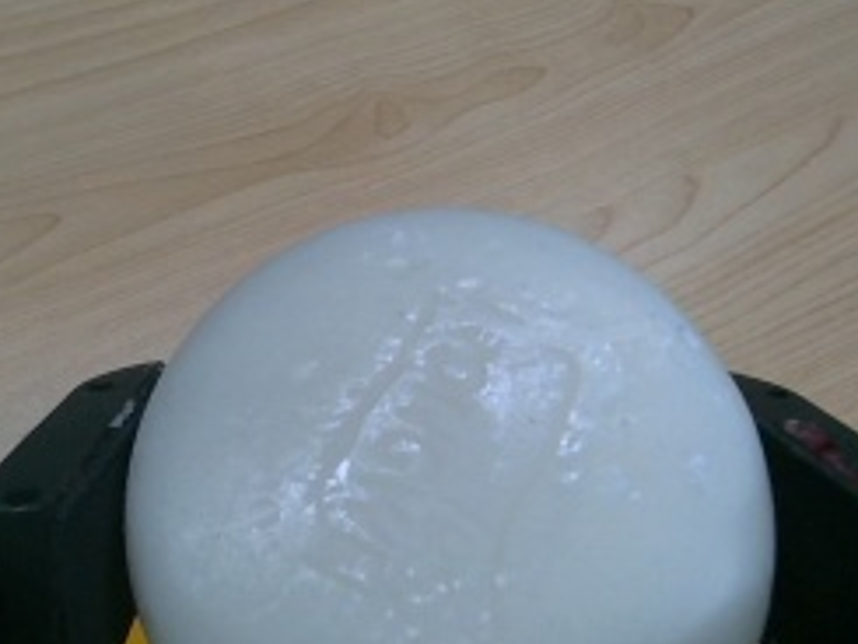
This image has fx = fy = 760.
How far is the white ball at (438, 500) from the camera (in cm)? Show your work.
True size ≈ 6.3 cm
Edge pixels: (131, 500), (768, 500)
Apparent size = 768 - 131 = 637 px
Distance from the camera = focal length × true size / apparent size = 760 × 6.3 / 637 = 7.5 cm
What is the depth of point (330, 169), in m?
0.232
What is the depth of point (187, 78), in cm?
24.2
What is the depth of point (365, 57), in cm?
25.2
